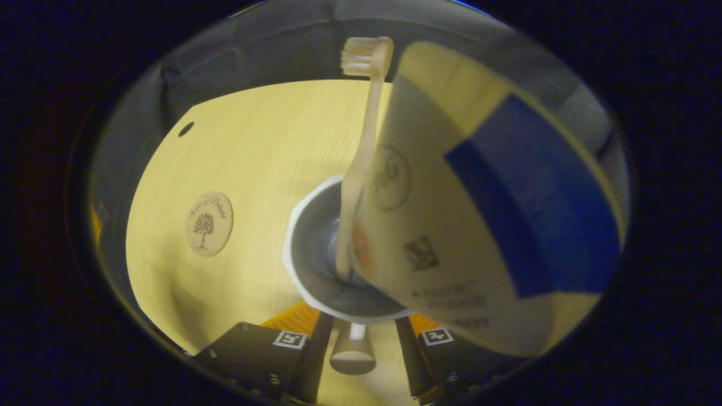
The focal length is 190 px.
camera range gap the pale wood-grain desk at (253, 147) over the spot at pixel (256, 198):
2.8 centimeters
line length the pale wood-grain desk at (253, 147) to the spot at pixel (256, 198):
9.9 centimeters
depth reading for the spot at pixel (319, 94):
26.4 centimeters
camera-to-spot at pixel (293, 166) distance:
20.0 centimeters
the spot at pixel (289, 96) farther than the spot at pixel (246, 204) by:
8.0 centimeters
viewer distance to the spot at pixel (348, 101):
25.2 centimeters
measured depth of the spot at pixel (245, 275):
15.7 centimeters
